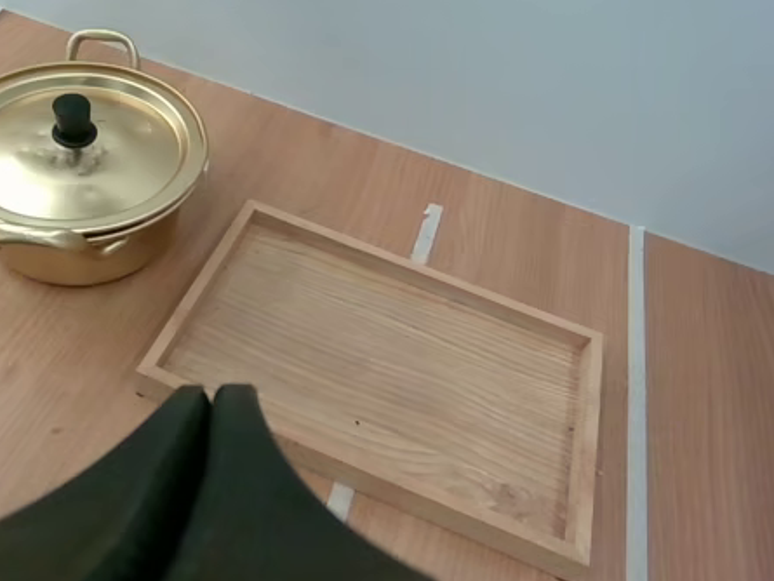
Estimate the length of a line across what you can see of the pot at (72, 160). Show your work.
Real span ≈ 16.5 cm
Edges: (9, 75), (155, 257)
Span in pixels = √((155 - 9)² + (257 - 75)²) = 233 px
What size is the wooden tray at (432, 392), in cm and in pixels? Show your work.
Real span ≈ 25.8 cm
Edges: (191, 288), (593, 461)
Span in pixels = √((593 - 191)² + (461 - 288)²) = 438 px
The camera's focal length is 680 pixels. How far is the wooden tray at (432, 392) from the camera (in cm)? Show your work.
Distance = focal length × real span / span in pixels = 680 × 25.8 / 438 = 40.1 cm
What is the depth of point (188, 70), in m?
0.619
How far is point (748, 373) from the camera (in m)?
0.470
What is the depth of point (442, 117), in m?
0.557
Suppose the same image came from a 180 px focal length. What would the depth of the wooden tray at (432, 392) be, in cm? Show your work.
Distance = focal length × real span / span in pixels = 180 × 25.8 / 438 = 10.6 cm
